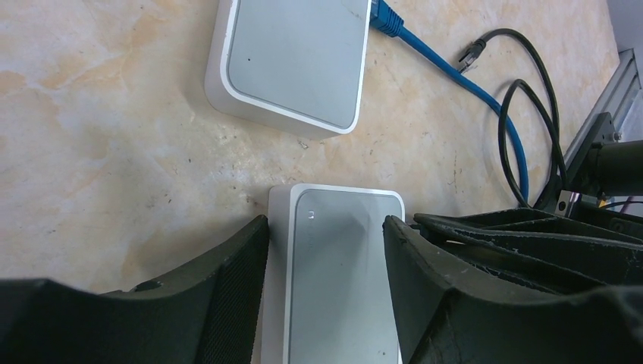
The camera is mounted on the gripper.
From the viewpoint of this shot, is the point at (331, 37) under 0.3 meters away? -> yes
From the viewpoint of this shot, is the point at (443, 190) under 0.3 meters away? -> yes
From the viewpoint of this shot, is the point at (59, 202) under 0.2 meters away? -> yes
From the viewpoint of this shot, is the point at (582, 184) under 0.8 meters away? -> yes
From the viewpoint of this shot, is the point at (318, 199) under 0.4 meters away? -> yes
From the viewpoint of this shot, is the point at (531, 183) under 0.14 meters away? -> no
